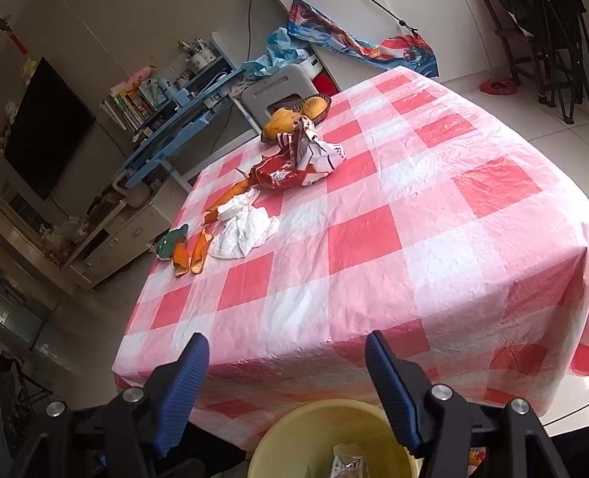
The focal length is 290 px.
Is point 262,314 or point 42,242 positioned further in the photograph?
point 42,242

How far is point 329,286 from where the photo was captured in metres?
0.195

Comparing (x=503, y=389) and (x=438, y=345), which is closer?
(x=438, y=345)

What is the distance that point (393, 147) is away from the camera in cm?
27.8

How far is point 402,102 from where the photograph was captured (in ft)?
1.124

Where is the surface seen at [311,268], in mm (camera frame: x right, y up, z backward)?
(13, -22, -221)

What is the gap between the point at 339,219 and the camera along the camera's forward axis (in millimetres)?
245

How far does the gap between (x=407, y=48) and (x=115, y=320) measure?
2.199m

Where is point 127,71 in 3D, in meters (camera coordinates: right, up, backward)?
(-0.984, 1.040, -1.292)

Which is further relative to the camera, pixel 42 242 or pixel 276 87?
pixel 42 242

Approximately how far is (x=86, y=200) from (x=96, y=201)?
1.263 ft

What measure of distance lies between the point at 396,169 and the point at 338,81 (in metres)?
1.120

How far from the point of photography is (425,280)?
0.510ft

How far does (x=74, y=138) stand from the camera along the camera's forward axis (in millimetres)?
1537

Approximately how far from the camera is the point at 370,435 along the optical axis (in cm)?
36.0

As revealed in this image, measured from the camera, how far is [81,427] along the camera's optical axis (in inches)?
2.01

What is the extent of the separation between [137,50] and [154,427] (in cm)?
184.7

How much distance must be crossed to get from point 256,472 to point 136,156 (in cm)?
139.3

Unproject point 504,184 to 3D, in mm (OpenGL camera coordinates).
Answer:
(150, 43, -163)

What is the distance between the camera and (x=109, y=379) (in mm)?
1154

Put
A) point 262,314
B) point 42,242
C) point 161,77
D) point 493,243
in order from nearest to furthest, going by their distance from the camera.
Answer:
point 493,243 < point 262,314 < point 161,77 < point 42,242

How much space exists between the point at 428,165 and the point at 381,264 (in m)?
0.109

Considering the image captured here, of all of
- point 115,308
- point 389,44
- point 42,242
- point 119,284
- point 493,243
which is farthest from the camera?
point 42,242
